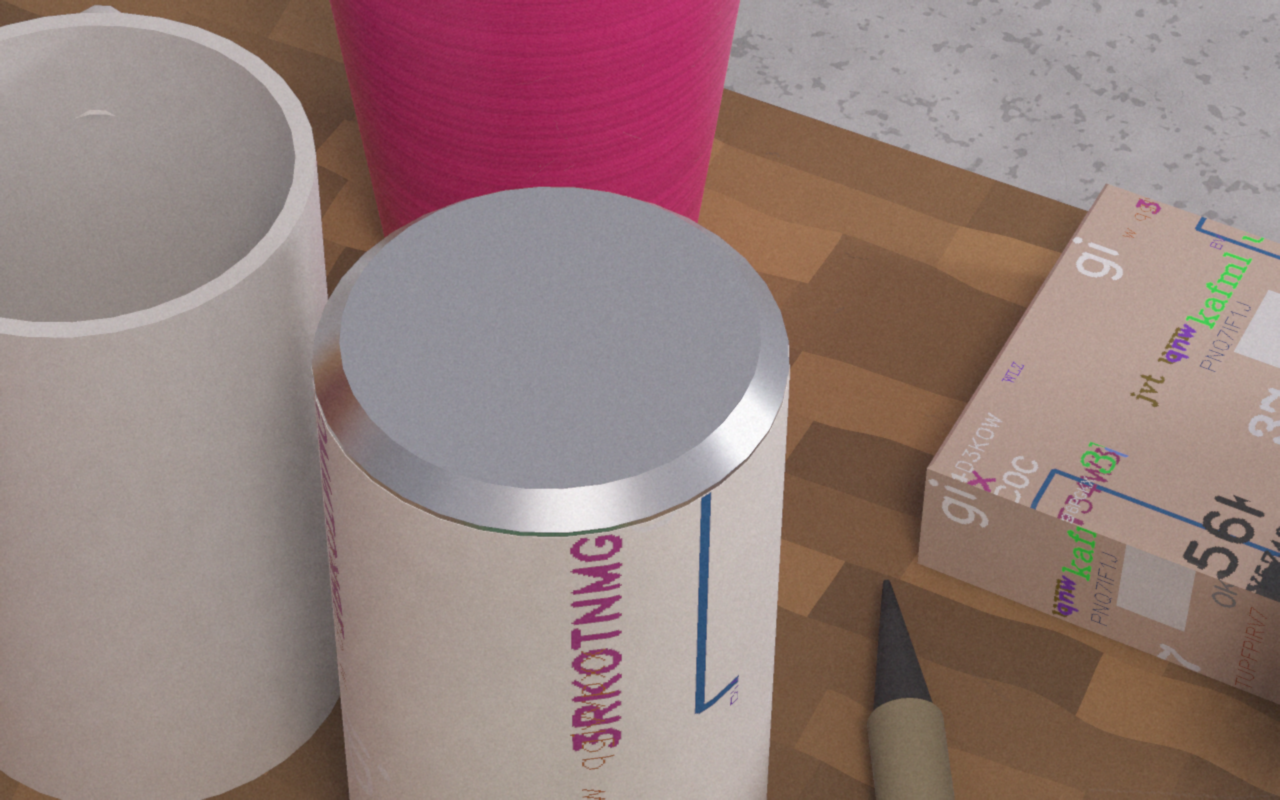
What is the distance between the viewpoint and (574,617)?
478 mm

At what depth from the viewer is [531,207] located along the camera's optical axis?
502 millimetres

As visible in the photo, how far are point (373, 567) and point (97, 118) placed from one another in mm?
110

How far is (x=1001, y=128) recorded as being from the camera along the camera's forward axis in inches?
72.45

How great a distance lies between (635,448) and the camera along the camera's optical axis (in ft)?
1.543

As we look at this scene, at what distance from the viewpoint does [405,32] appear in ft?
1.938

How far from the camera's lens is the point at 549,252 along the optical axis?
496 millimetres

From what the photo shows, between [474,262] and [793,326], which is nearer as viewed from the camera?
[474,262]

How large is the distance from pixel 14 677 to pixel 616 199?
0.133 meters

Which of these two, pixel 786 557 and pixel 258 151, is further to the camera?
pixel 786 557

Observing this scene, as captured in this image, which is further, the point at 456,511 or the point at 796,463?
the point at 796,463

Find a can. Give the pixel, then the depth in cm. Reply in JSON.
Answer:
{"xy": [553, 503], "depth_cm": 46.5}

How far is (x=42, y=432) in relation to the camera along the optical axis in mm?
513

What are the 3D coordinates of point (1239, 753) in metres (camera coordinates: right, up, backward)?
(0.100, -0.059, -0.589)

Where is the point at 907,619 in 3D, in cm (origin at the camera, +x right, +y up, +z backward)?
(4.6, -3.8, -60.8)

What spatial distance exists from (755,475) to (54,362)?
0.337 feet

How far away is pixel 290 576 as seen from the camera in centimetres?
55.9

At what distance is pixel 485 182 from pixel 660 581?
6.01 inches
